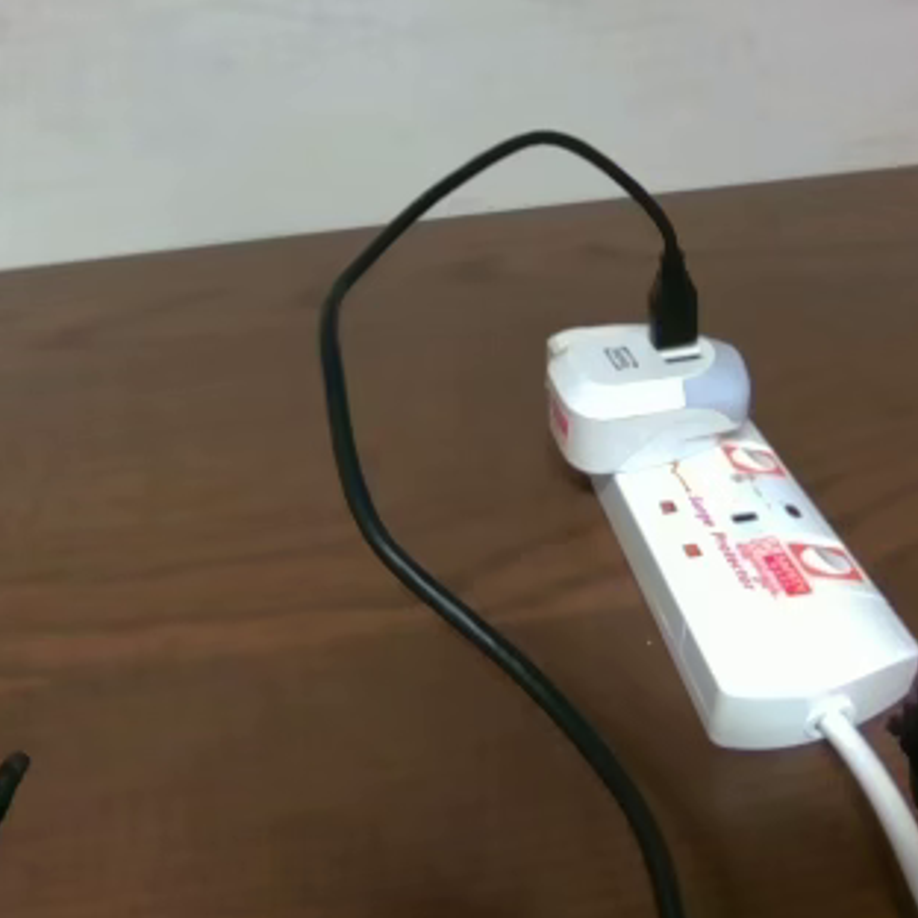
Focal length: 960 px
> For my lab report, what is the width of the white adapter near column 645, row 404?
6.9 centimeters
